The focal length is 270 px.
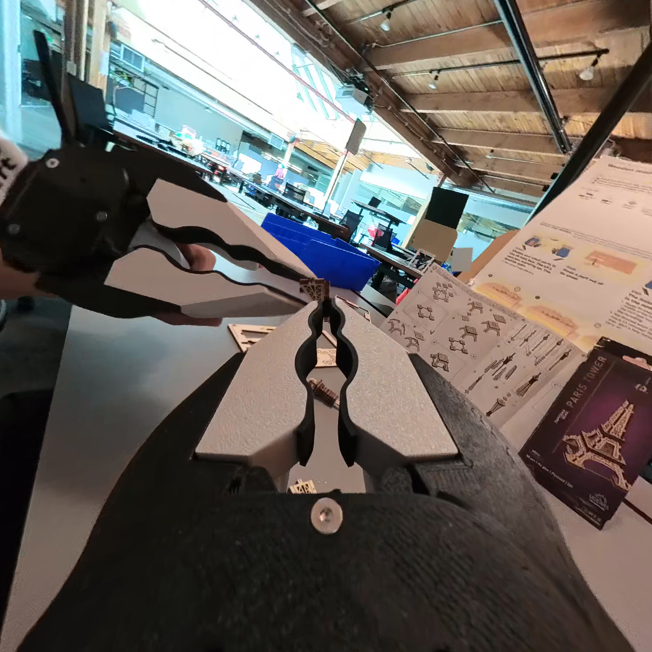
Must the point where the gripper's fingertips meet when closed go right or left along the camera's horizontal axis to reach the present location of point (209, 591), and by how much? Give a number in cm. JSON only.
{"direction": "left", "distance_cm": 1.8}

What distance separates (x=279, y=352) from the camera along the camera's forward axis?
0.310ft

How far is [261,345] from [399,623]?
77 millimetres

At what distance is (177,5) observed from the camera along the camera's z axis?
156.21 inches

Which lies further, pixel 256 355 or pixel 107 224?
pixel 107 224

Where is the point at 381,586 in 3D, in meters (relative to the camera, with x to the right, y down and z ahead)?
(0.008, 0.040, 0.042)

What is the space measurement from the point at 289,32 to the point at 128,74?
8.892ft

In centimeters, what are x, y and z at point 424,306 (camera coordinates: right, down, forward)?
(18.3, -3.5, 50.5)

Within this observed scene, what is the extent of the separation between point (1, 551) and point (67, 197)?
180 mm

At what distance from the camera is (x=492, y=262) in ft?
1.72

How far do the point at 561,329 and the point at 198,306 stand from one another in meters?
0.52

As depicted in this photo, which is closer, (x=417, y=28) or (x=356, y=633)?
(x=356, y=633)

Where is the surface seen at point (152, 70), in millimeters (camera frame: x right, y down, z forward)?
(-2870, -4217, 4520)

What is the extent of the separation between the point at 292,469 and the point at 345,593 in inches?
7.05

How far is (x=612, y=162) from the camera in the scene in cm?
52.9

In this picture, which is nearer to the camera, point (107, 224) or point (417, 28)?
point (107, 224)

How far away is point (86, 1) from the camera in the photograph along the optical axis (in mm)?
3211

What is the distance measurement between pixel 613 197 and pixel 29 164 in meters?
0.76

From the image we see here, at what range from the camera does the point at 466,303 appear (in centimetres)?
48.6

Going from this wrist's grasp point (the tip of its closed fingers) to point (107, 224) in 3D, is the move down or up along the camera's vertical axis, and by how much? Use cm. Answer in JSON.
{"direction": "up", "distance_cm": 3.8}

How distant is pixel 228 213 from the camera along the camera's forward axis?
148mm

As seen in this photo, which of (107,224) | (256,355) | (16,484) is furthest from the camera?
(16,484)

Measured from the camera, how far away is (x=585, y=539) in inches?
10.70

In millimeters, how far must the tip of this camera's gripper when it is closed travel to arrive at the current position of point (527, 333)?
403

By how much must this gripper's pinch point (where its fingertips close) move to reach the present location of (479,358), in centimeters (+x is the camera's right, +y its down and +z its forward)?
(25.0, 6.7, 29.2)

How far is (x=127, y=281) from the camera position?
0.14m

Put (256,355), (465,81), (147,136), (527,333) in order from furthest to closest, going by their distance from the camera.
(465,81) > (147,136) > (527,333) > (256,355)
